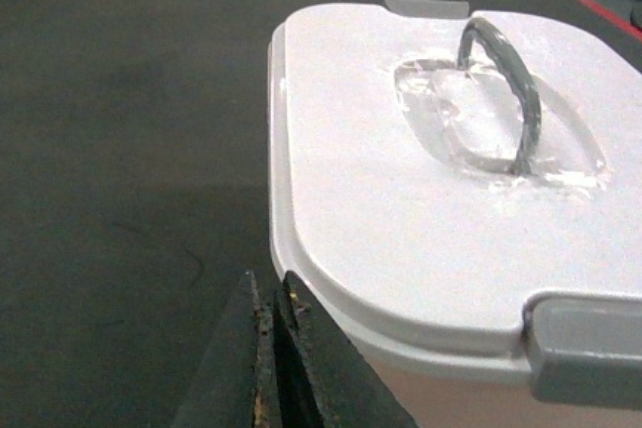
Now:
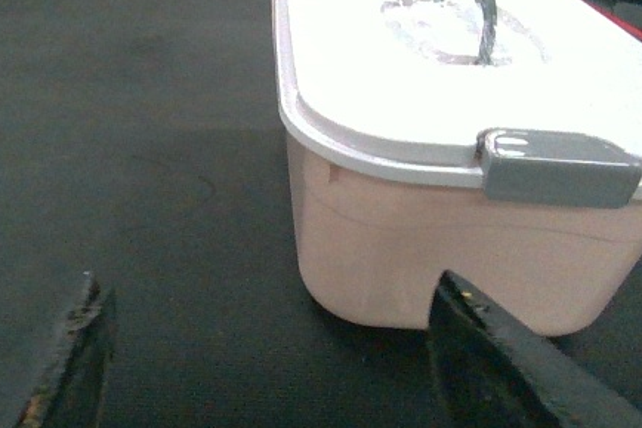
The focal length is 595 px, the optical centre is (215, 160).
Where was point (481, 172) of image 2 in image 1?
[529, 368]
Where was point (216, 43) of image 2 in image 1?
[211, 71]
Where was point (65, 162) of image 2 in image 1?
[37, 231]
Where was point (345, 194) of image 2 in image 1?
hidden
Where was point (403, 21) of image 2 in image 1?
[421, 98]
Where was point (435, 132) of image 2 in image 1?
[468, 306]
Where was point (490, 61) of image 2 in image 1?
[529, 169]
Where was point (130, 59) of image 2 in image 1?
[116, 93]
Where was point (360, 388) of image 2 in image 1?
out of view
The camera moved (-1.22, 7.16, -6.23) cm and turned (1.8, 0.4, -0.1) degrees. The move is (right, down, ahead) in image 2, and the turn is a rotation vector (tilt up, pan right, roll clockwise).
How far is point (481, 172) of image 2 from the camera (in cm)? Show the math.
Same point in image 1: (529, 368)
Lens distortion: small
With the camera's turn undone = (529, 368) rotated by (-1.8, -0.4, 0.1) degrees = (527, 389)
Shift in y = 389 - 172 = 217 px
Pixels from centre = 389 - 160 = 229 px
Depth = (focal length × move down - pixels from centre × move ahead) / shift = (595 × 7.16 - 229 × (-6.23)) / 217 = (4260.2 - (-1426.67)) / 217 = 5686.87 / 217 = 26.2 cm
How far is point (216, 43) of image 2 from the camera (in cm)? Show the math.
Same point in image 1: (211, 71)
Lens distortion: small
With the camera's turn undone = (211, 71) rotated by (-1.8, -0.4, 0.1) degrees = (207, 90)
Shift in y = 90 - 43 = 47 px
Pixels from centre = 90 - 160 = -70 px
Depth = (focal length × move down - pixels from centre × move ahead) / shift = (595 × 7.16 - (-70) × (-6.23)) / 47 = (4260.2 - 436.1) / 47 = 3824.1 / 47 = 81.4 cm
